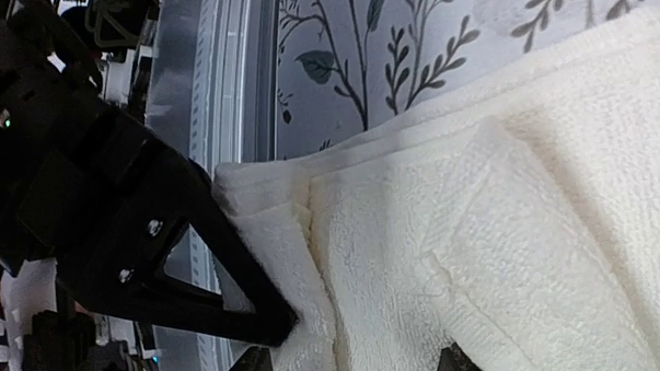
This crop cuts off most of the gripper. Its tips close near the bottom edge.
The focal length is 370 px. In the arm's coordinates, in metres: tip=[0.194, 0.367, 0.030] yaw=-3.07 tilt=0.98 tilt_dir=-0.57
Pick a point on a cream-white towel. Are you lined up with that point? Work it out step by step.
Cream-white towel: pixel (592, 102)
Going straight down, the gripper lands at: (406, 342)
Error right in the image ≈ 0.056 m
Error up in the image ≈ 0.064 m
Image right, in the arm's axes = (cos(yaw), sin(yaw)) = (cos(-3.07), sin(-3.07)) = (-0.997, -0.072)
Image up, in the arm's axes = (-sin(yaw), cos(yaw)) = (0.072, -0.997)
Move = error right · image right + error up · image up = 0.056 · (-0.997, -0.072) + 0.064 · (0.072, -0.997) = (-0.051, -0.068) m
Goal = tip + move = (0.194, 0.367) + (-0.051, -0.068) = (0.143, 0.299) m
Distance to move = √((-0.051)² + (-0.068)²) = 0.085 m
Lined up (within 0.02 m)? 0.085 ≥ 0.02, so no
